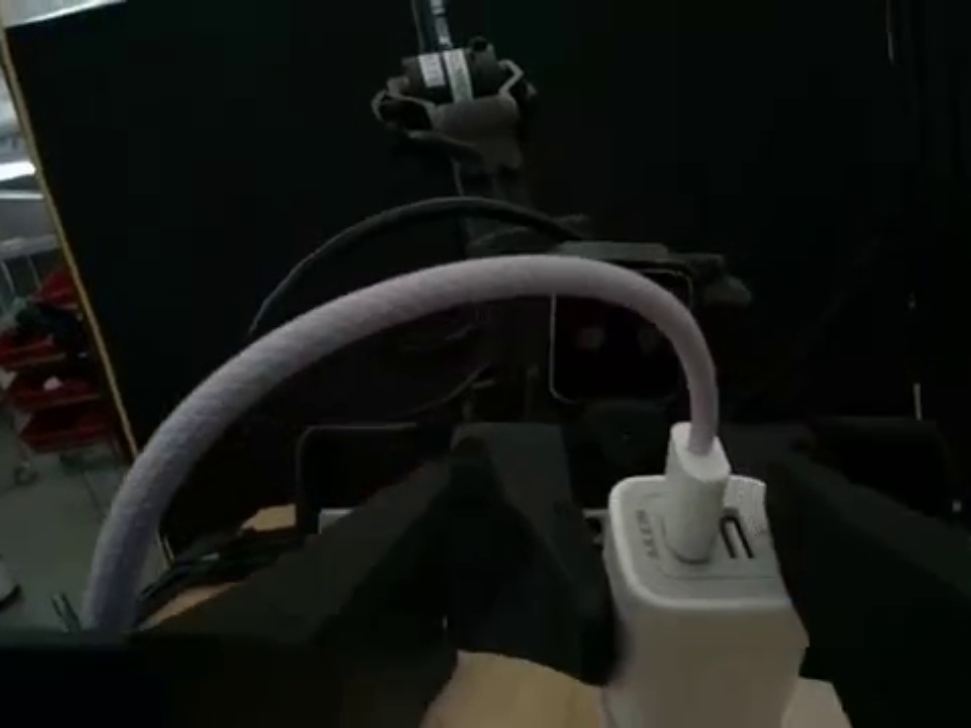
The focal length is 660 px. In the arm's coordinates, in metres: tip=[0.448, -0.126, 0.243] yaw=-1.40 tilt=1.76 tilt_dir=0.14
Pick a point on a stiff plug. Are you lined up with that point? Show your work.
Stiff plug: pixel (696, 476)
Spot straight below the gripper: (625, 564)
Offset right in the image: about 0.013 m
Offset up in the image: about 0.000 m
Image right, in the arm's axes = (cos(yaw), sin(yaw)) = (cos(-1.40), sin(-1.40)) = (0.170, -0.985)
Image up, in the arm's axes = (-sin(yaw), cos(yaw)) = (0.985, 0.170)
Move = offset right * image right + offset up * image up = 0.013 * (0.170, -0.985) + 0.000 * (0.985, 0.170) = (0.002, -0.013) m
New position = tip + move = (0.448, -0.126) + (0.002, -0.013) = (0.450, -0.139) m
Distance to move = sqrt(0.002^2 + (-0.013)^2) = 0.013 m
Lined up (within 0.02 m)? 0.013 < 0.02, so yes
